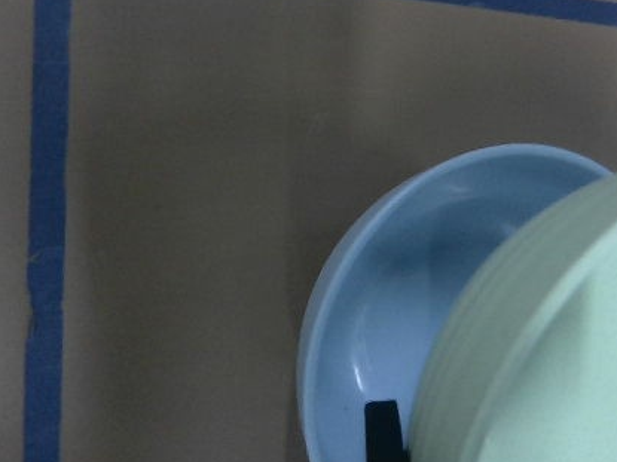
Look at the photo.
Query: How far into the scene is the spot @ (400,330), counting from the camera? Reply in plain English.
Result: 24.0cm, roughly.
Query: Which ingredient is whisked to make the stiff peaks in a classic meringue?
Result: Egg whites
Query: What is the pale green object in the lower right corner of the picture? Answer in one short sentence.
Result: It is a rounded dish that looks like a bowl.
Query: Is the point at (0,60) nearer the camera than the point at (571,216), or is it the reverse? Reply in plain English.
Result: The point at (571,216), it seems.
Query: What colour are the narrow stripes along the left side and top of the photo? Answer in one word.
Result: Blue
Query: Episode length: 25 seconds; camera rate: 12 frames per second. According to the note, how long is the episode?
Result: 25 seconds
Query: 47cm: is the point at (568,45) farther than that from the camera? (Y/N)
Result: N
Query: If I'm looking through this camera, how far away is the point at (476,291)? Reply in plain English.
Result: Around 12.3cm.
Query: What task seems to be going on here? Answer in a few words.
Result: Stacking or unstacking dishes
